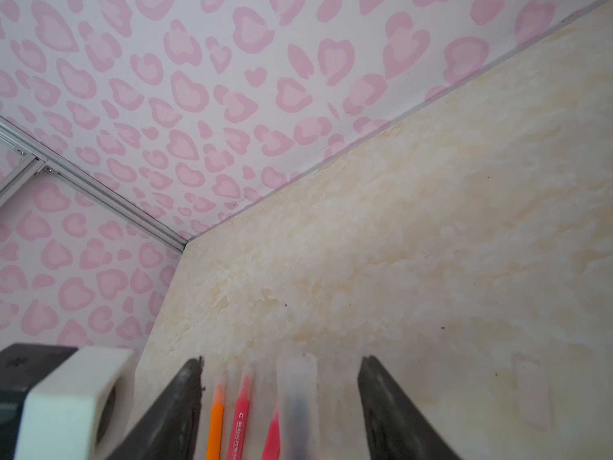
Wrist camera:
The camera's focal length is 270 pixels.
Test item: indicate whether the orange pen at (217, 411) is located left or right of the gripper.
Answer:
left
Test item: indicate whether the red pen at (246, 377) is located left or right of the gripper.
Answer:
left
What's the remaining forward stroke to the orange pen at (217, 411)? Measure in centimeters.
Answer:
15.0
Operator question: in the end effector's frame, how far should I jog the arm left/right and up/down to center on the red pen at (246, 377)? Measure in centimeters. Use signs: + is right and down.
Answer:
[-3.9, 24.9]
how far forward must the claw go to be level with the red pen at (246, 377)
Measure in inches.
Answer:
6.7
